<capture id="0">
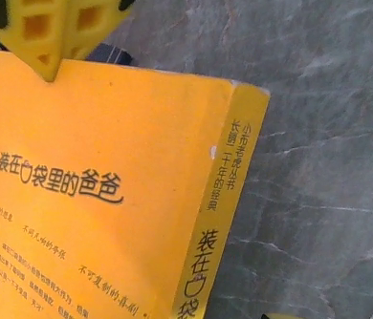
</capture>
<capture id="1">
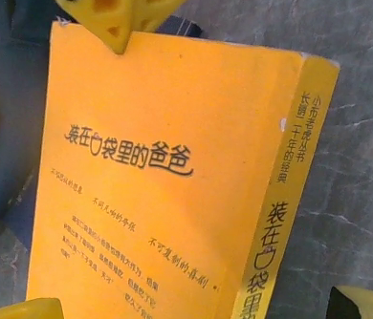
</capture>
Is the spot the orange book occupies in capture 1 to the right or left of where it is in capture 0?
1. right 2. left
1
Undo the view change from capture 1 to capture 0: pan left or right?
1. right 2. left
2
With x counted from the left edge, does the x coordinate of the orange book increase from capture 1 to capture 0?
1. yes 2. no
2
